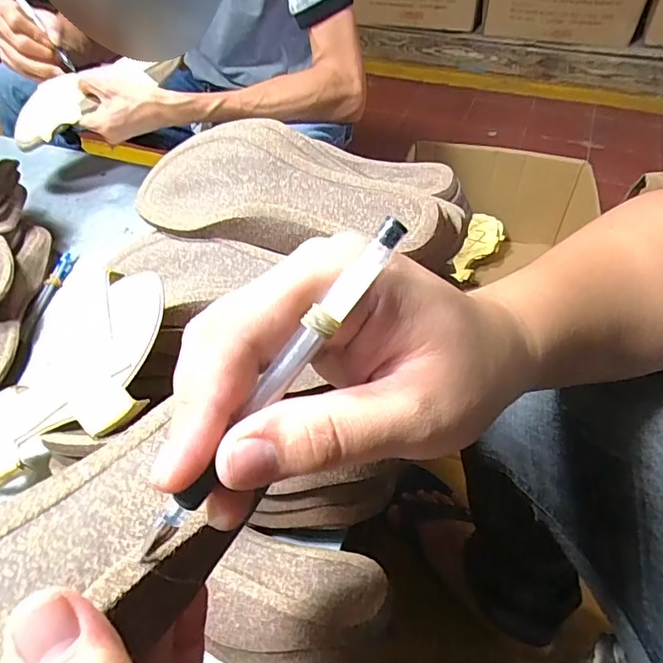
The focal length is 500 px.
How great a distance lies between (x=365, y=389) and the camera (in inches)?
6.58

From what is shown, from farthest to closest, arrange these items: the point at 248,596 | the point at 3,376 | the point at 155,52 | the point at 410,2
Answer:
the point at 410,2
the point at 155,52
the point at 3,376
the point at 248,596

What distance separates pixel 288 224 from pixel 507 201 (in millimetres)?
990

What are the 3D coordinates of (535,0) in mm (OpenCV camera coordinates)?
(739, -1200, 1826)

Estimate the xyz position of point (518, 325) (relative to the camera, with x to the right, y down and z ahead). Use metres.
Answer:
(0.083, -0.003, 0.223)

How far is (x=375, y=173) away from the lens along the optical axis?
489 mm

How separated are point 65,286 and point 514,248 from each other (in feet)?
3.458

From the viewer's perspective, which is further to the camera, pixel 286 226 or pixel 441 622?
pixel 441 622

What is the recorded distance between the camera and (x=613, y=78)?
1.896 metres

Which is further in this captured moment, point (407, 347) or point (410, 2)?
point (410, 2)

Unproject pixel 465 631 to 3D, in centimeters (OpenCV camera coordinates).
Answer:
(19.1, 42.7, 71.8)

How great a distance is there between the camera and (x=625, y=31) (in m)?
1.861

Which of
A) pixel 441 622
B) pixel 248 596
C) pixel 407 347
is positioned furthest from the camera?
pixel 441 622

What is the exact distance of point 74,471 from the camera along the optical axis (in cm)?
17.8

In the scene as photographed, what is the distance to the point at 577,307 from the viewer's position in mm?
251

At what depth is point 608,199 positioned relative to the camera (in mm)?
1444

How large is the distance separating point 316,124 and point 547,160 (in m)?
0.668

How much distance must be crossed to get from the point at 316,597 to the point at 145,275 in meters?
0.210

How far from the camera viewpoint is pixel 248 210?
0.352m

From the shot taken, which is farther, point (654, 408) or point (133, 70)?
point (133, 70)

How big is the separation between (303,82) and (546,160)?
2.230 ft

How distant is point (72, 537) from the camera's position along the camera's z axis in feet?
0.530

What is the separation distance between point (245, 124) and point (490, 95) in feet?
5.983
